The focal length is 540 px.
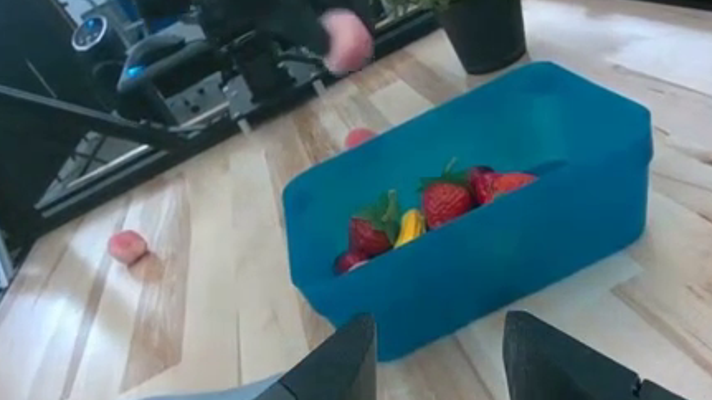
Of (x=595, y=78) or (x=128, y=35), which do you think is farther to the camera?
(x=128, y=35)

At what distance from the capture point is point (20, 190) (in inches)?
27.68

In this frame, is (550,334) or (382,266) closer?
(550,334)

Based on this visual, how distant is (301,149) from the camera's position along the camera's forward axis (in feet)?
1.91

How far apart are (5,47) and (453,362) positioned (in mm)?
4997

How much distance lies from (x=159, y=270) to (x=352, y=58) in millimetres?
300

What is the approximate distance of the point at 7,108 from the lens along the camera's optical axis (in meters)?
0.66

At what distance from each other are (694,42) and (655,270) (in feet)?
0.85

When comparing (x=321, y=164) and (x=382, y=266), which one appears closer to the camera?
(x=382, y=266)

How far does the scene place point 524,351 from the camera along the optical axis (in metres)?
0.09

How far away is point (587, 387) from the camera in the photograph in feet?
0.22

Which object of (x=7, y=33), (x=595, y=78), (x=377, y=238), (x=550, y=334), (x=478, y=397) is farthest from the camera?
(x=7, y=33)

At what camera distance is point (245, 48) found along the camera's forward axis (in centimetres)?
69.3

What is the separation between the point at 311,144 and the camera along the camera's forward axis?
582 millimetres

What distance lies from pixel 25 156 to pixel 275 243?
0.45 meters

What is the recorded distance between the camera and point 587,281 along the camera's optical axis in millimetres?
265

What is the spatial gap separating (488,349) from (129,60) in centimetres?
107.8

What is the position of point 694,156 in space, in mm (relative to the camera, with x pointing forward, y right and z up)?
(307, 202, 26)

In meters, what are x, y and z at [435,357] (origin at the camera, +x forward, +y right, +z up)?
(0.268, 0.041, -0.081)

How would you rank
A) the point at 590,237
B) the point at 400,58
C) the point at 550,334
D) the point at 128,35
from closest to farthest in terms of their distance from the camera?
the point at 550,334 → the point at 590,237 → the point at 400,58 → the point at 128,35

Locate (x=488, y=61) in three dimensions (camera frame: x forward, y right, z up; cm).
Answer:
(53.0, 13.1, 13.5)

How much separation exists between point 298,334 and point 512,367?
0.25 metres

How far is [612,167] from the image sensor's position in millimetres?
241
